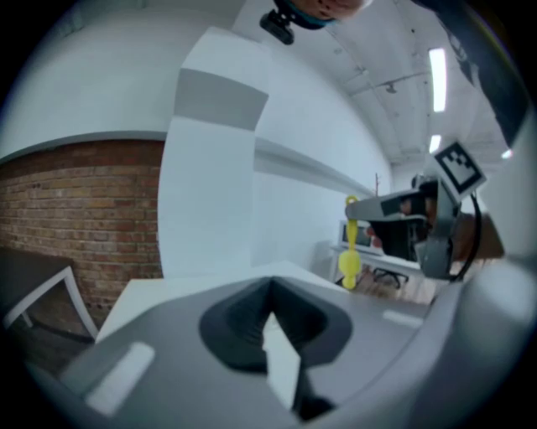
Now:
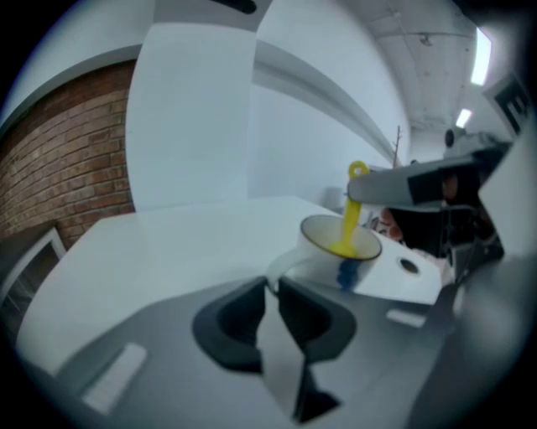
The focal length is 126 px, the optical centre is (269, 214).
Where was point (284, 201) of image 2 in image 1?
[280, 268]
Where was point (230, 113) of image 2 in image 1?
[239, 206]
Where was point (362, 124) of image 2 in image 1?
[344, 182]
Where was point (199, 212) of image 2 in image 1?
[218, 281]
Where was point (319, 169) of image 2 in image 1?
[308, 230]
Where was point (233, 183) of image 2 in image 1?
[241, 257]
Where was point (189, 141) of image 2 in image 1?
[210, 227]
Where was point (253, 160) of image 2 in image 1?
[254, 231]
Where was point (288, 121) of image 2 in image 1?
[281, 197]
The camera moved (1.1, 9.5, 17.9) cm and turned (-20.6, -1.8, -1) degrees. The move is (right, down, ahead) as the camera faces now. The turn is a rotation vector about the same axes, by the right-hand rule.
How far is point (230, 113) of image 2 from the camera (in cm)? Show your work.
Match in image 1: (239, 206)
Lens distortion: too large to triangulate
Depth by eye ≈ 33.4 cm
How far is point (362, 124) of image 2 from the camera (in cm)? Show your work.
Match in image 1: (344, 182)
Lens distortion: too large to triangulate
Depth by eye ≈ 94.7 cm
